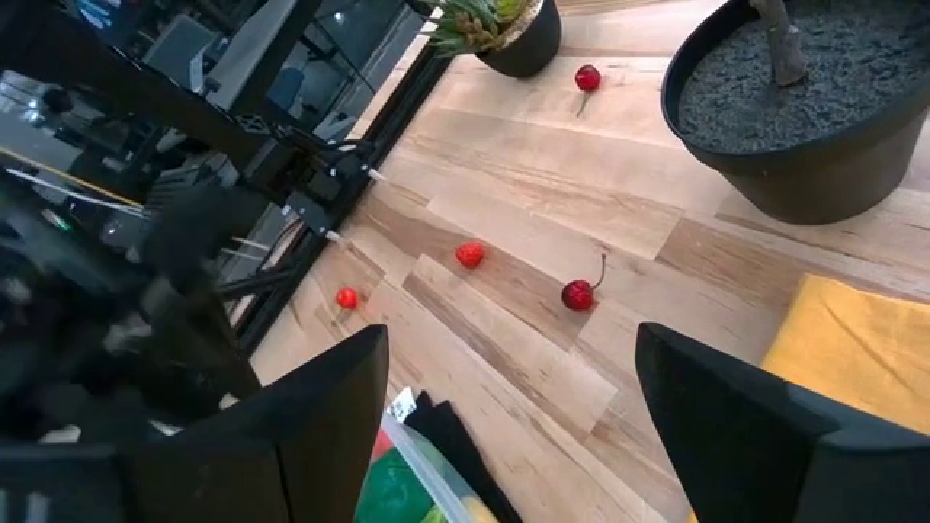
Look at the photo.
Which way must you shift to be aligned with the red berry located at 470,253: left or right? Left
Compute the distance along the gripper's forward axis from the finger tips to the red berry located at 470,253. 31.8 cm
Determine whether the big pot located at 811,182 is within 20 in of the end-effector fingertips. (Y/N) Y
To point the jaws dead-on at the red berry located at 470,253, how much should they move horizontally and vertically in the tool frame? Left 1.6 cm; down 9.0 cm
